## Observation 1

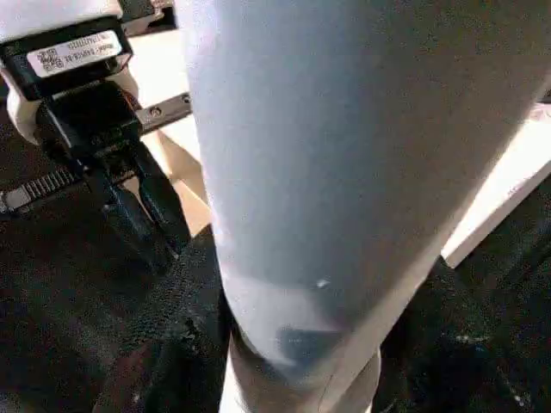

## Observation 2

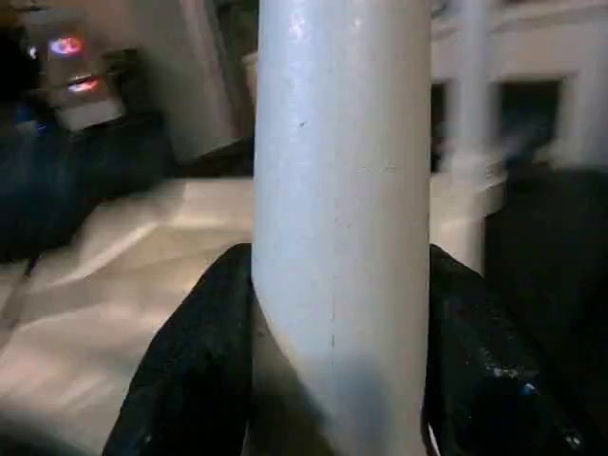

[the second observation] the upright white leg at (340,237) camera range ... 71 mm
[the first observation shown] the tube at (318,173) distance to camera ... 48 mm
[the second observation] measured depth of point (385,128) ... 71 mm
